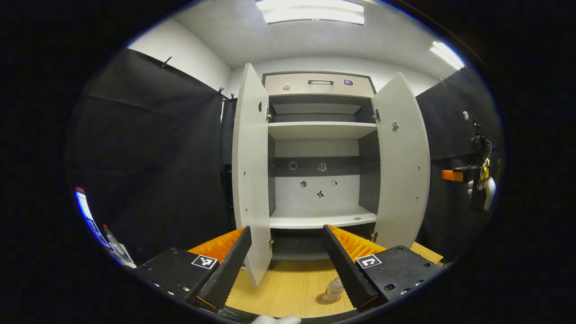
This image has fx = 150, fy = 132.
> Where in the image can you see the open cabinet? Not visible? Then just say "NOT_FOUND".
x=320, y=152
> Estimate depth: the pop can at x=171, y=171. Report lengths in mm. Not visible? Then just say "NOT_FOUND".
NOT_FOUND
